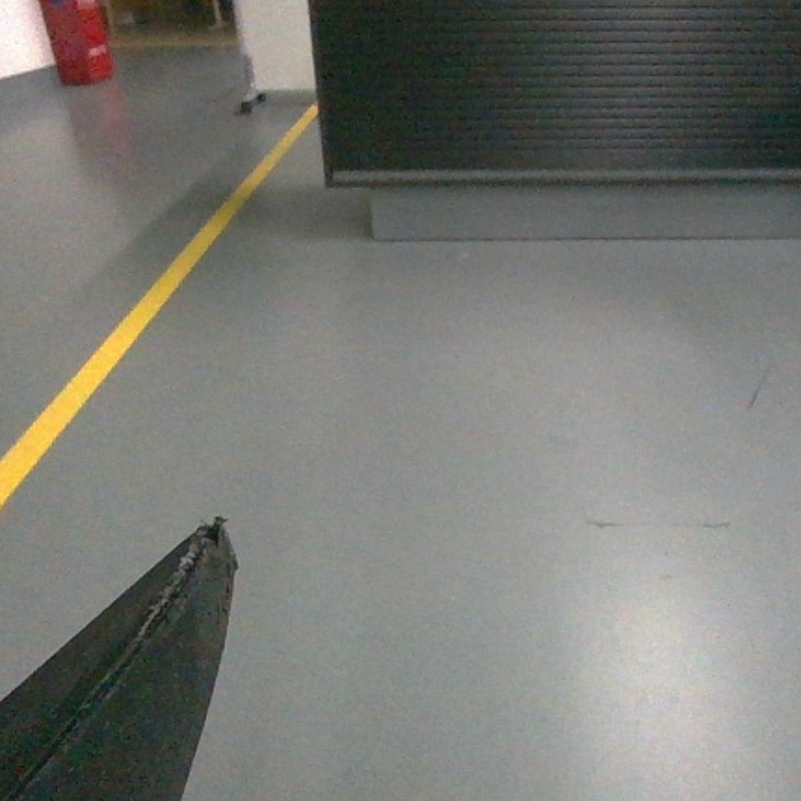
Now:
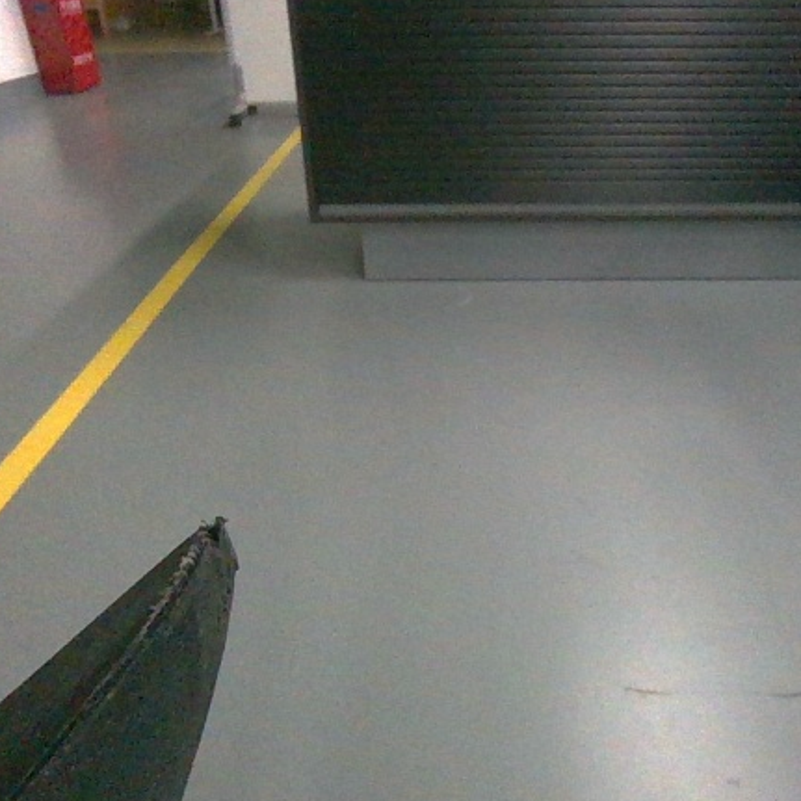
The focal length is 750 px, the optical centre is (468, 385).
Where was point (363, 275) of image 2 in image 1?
[372, 237]
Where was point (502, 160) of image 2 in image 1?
[496, 131]
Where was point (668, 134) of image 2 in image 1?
[641, 108]
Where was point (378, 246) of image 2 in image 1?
[385, 210]
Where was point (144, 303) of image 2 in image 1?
[178, 260]
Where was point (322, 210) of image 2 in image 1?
[336, 176]
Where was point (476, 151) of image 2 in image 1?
[473, 123]
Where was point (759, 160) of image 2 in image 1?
[721, 131]
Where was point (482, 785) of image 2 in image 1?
[482, 587]
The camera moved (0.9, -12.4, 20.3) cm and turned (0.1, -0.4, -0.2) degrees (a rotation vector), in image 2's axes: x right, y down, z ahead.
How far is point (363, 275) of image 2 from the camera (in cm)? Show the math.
Same point in image 1: (372, 237)
Lens distortion: small
Without the rotation = (372, 237) rotated by (-0.1, 0.4, 0.2) degrees = (378, 238)
Disparity in y = 238 - 275 = -37 px
Pixels from centre = 238 - 385 = -147 px
Depth = (focal length × move down - pixels from centre × move ahead) / disparity = (750 × (-12.4) - (-147) × 20.3) / (-37) = (-9300 - (-2984.1)) / (-37) = -6315.9 / (-37) = 170.7 cm
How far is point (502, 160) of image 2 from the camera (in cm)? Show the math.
Same point in image 1: (496, 131)
Lens distortion: small
Without the rotation = (496, 131) rotated by (-0.1, 0.4, 0.2) degrees = (502, 132)
Disparity in y = 132 - 160 = -28 px
Pixels from centre = 132 - 385 = -253 px
Depth = (focal length × move down - pixels from centre × move ahead) / disparity = (750 × (-12.4) - (-253) × 20.3) / (-28) = (-9300 - (-5135.9)) / (-28) = -4164.1 / (-28) = 148.7 cm
